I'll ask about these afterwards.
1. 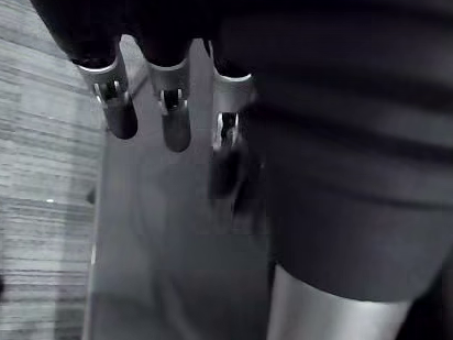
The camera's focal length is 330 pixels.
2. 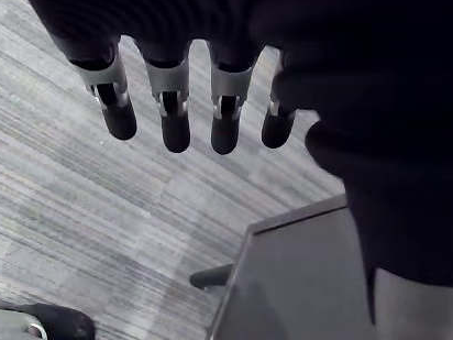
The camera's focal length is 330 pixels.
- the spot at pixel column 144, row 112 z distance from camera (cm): 67.7
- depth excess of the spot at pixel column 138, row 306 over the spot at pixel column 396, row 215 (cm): 52.9
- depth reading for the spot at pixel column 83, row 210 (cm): 59.0
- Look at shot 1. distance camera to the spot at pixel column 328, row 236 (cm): 6.0
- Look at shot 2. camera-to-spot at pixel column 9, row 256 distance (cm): 53.1
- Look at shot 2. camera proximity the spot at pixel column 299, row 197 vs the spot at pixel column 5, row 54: spot at pixel column 5, row 54
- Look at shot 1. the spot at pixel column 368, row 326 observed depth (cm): 6.4
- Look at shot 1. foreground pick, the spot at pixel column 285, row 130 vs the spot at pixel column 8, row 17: spot at pixel column 285, row 130
